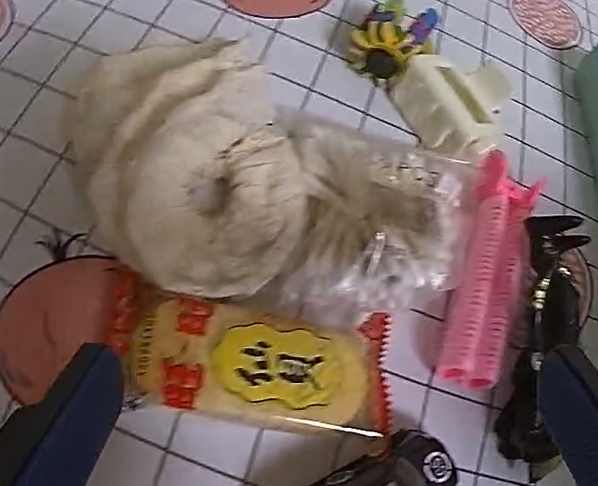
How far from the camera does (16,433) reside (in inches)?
3.05

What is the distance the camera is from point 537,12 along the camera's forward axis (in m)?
0.333

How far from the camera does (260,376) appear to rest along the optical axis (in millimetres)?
167

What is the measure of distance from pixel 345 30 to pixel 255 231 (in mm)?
142

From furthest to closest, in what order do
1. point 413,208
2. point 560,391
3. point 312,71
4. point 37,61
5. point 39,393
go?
point 312,71, point 37,61, point 413,208, point 39,393, point 560,391

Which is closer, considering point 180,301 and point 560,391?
point 560,391

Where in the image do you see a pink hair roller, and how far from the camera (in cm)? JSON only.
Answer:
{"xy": [488, 271], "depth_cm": 20.4}

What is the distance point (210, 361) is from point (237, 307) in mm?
22

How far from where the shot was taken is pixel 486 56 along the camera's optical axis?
0.294 metres

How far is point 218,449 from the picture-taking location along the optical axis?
0.176 metres

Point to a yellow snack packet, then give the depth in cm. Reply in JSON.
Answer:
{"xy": [247, 362], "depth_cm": 16.8}

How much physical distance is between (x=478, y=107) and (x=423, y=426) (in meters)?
0.144

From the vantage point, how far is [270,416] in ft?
0.543

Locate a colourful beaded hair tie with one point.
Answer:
[393,35]

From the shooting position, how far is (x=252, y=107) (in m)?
0.192

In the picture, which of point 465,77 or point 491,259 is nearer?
point 491,259

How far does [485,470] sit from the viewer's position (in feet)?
0.630

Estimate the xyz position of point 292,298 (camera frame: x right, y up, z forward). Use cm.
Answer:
(-0.2, -1.9, 19.0)

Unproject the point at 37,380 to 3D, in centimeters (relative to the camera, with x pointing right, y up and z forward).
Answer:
(-9.0, -4.9, 17.1)

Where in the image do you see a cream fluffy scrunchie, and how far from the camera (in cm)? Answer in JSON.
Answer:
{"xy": [188, 166], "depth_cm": 18.3}

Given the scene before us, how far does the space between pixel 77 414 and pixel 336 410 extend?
0.330ft
